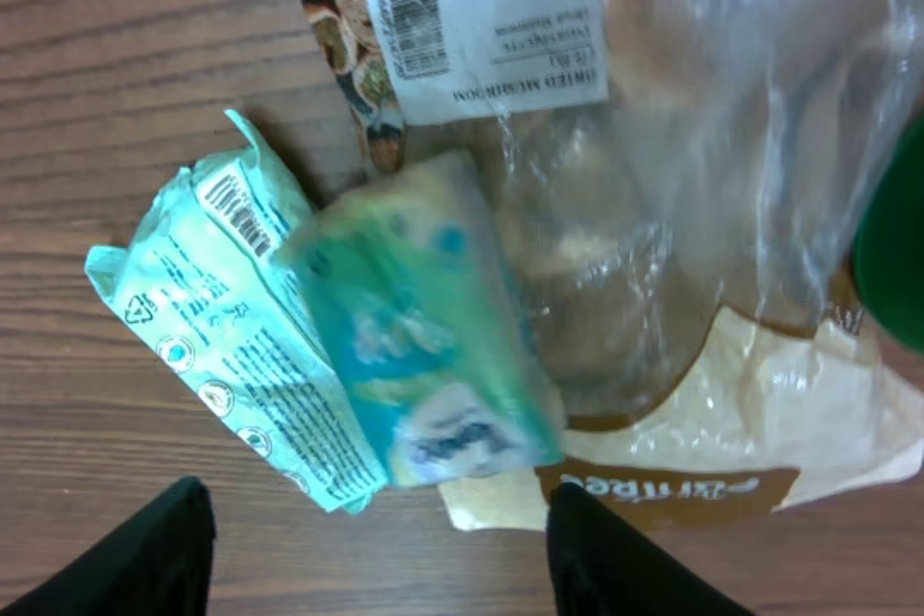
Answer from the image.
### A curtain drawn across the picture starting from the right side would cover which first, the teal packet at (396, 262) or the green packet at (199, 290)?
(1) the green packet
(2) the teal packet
2

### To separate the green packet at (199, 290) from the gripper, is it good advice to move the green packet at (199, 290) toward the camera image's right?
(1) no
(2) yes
1

